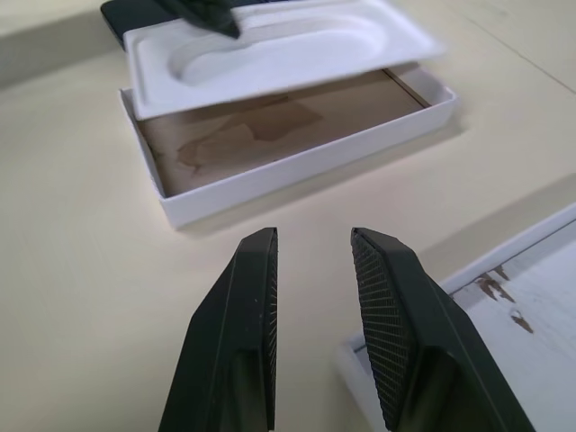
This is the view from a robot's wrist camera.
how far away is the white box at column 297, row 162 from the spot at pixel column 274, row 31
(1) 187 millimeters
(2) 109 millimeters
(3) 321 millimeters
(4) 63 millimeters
2
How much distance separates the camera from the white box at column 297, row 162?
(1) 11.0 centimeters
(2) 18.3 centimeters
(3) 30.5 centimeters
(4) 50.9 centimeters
2
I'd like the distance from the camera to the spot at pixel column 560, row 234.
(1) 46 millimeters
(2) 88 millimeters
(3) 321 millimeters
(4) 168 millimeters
4
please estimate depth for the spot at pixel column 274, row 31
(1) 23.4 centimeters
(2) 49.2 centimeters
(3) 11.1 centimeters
1
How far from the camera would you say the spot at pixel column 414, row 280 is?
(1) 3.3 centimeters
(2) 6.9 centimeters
2
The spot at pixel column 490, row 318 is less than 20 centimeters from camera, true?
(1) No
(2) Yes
2
